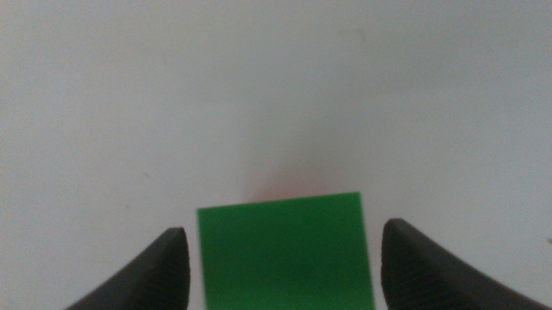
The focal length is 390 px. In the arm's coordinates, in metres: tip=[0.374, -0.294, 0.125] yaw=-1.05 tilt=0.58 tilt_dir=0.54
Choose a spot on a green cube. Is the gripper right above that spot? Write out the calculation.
Green cube: at (285, 252)
Where the gripper would land: (292, 249)
Error right in the picture ≈ -0.002 m
Error up in the picture ≈ -0.001 m
Picture right, in the arm's axes = (cos(yaw), sin(yaw)) = (cos(-1.05), sin(-1.05)) = (0.498, -0.867)
Picture up, in the arm's axes = (-sin(yaw), cos(yaw)) = (0.867, 0.498)
Move = error right * picture right + error up * picture up = -0.002 * (0.498, -0.867) + (-0.001) * (0.867, 0.498) = (-0.002, 0.001) m
Goal = tip + move = (0.374, -0.294) + (-0.002, 0.001) = (0.372, -0.293) m
Distance to move = sqrt((-0.002)^2 + 0.001^2) = 0.002 m
Lined up (within 0.02 m)? 0.002 < 0.02, so yes
